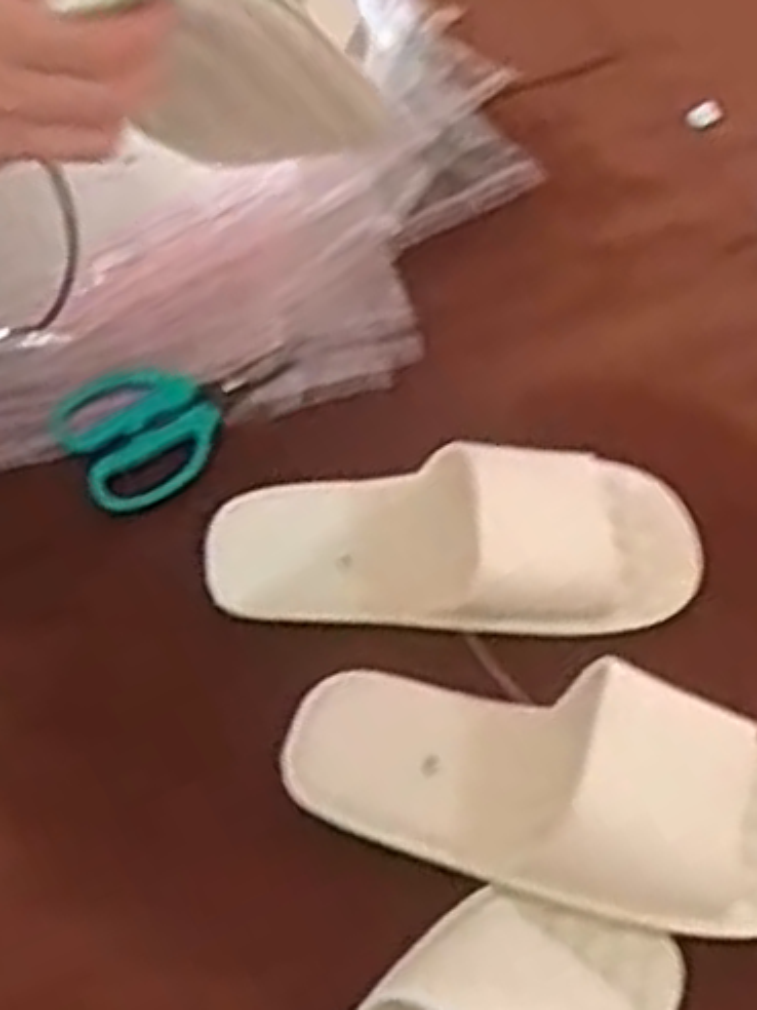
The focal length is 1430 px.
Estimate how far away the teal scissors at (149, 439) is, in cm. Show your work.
Edge pixels: (49, 423), (225, 423)
Physical size parallel to the image plane ≈ 10.2 cm
Size in pixels = 225 - 49 = 176 px
Distance from the camera = focal length × physical size / size in pixels = 1430 × 10.2 / 176 = 82.9 cm
